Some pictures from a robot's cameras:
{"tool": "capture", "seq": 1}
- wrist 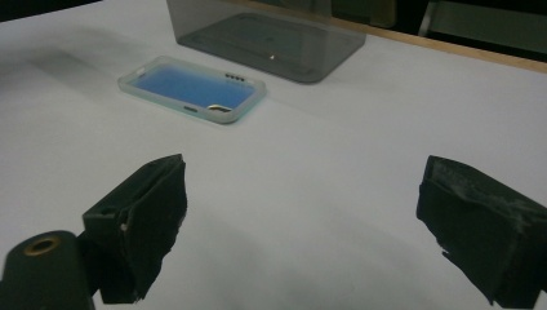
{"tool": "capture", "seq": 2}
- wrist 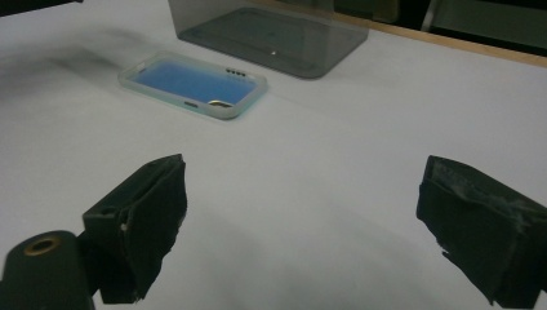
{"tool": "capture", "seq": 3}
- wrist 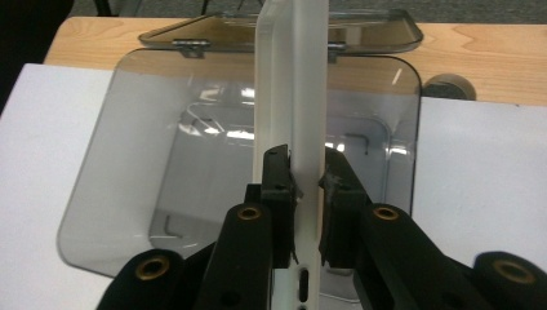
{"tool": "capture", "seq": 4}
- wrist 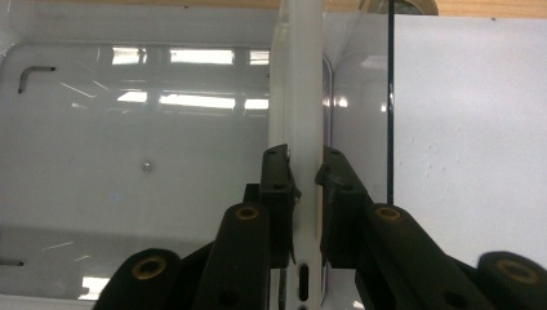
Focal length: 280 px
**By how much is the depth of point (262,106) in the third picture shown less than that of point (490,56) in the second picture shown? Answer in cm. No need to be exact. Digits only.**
17

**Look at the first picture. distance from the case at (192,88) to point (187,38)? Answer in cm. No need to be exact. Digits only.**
11

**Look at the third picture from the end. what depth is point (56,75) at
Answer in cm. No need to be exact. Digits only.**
31

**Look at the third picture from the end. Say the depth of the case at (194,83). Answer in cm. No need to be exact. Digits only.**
30

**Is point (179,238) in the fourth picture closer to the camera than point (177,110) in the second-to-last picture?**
Yes

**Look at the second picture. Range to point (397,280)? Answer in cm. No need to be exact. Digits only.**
15

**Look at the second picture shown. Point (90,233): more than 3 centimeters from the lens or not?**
Yes

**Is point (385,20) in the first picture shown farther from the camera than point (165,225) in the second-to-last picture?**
Yes

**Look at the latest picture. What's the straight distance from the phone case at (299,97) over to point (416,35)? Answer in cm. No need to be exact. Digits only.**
14

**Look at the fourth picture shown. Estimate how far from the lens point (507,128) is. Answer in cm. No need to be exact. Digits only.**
17

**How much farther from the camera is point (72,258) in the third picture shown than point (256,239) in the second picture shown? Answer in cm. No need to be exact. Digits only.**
3

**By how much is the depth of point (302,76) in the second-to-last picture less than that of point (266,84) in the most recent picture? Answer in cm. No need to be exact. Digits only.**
10

